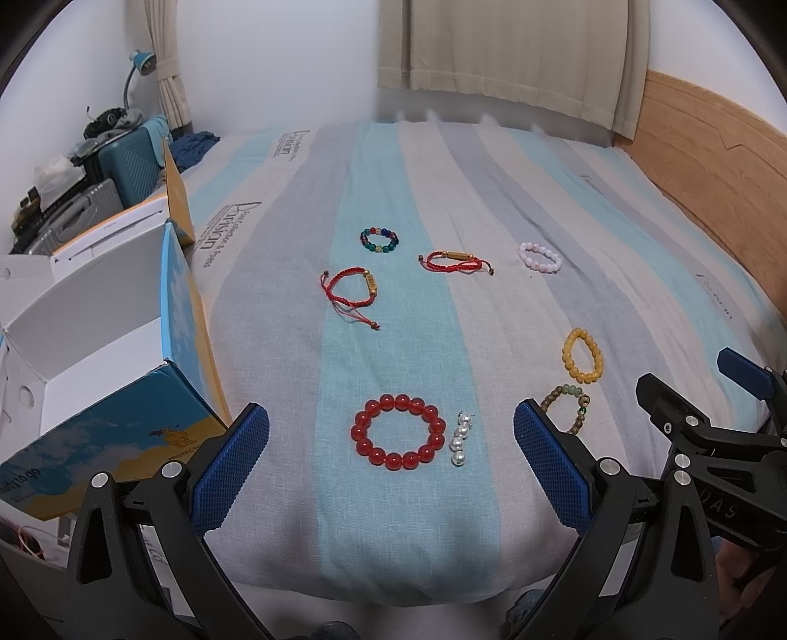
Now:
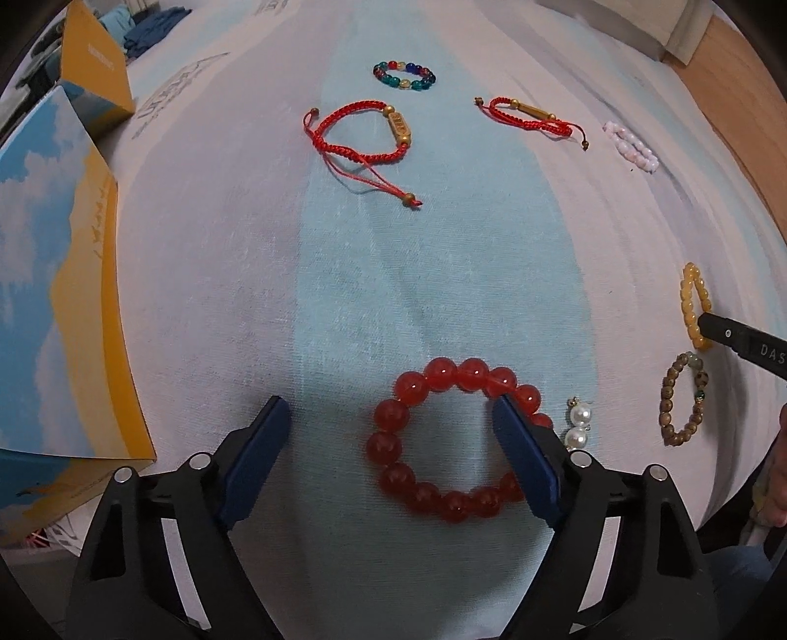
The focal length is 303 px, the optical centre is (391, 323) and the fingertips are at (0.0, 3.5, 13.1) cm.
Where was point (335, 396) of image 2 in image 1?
[337, 409]
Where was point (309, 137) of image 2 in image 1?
[324, 290]
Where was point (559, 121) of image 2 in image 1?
[475, 259]
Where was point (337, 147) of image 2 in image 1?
[338, 297]
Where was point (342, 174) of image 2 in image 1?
[341, 312]
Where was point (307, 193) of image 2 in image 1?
[324, 321]
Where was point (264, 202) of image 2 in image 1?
[303, 323]
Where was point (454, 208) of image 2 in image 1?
[397, 326]
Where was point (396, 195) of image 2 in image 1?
[367, 323]
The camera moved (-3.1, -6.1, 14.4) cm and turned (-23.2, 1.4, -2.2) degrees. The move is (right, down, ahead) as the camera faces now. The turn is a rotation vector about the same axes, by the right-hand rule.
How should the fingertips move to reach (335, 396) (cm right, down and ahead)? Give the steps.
In image 1: (337, 409)
Lens distortion: small
With the camera's turn undone = (337, 409) rotated by (23.2, -1.4, 2.2) degrees = (330, 282)
Parallax in y = 282 - 396 = -114 px
Pixels from centre = 282 - 323 = -41 px
Depth = (focal length · move down - pixels from centre · move ahead) / parallax = (303 · (-6.1) - (-41) · 14.4) / (-114) = (-1848.3 - (-590.4)) / (-114) = -1257.9 / (-114) = 11.0 cm
Right of the camera = (x - centre x) · depth / focal length = (335 - 391) · 11.0 / 303 = -2.0 cm
Down from the camera = (y - centre y) · depth / focal length = (396 - 323) · 11.0 / 303 = 2.7 cm
From the fingertips = (right, down, depth) - fingertips = (-2.0, 2.7, 11.0) - (0.0, 3.5, 13.1) = (-2.0, -0.8, -2.1) cm
Would the fingertips close on that exact spot? maybe
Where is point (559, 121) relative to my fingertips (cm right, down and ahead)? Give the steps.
In image 1: (475, 259)
Lens distortion: too large to triangulate
Estimated depth ≈ 18.1 cm
Right of the camera ≈ 13.9 cm
Down from the camera ≈ -16.7 cm
From the fingertips = (right, down, depth) - fingertips = (13.9, -16.7, 18.1) - (0.0, 3.5, 13.1) = (13.9, -20.2, 5.0) cm
Would the fingertips close on that exact spot? no
